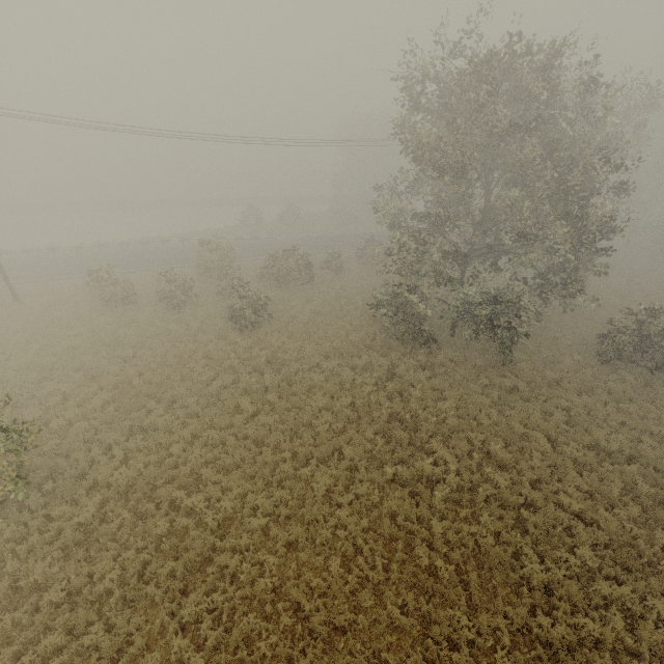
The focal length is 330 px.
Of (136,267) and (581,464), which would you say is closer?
(581,464)

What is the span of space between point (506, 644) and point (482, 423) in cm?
810

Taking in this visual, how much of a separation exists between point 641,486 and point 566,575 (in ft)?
18.1

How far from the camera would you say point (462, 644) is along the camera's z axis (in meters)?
8.00

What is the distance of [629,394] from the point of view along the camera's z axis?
54.1 ft

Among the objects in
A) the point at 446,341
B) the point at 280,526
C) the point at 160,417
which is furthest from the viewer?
the point at 446,341

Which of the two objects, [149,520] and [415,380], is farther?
[415,380]

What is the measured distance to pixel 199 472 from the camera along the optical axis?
39.6 ft

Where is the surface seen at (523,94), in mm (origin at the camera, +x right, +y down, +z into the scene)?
(7621, -9439, 13219)

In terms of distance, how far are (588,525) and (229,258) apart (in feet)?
89.6

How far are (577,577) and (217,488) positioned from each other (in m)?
11.3

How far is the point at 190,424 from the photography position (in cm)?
1432

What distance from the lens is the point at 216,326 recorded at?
70.2 feet

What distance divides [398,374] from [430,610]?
9.99 m

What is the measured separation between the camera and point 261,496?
11.0 m

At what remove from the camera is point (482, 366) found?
17.9 meters

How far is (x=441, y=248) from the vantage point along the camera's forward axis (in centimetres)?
1628

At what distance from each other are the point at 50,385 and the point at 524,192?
24.3m

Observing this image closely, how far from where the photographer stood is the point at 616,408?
15.6 m

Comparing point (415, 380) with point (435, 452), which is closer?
point (435, 452)

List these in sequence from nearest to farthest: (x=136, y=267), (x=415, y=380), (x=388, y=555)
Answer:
(x=388, y=555) → (x=415, y=380) → (x=136, y=267)
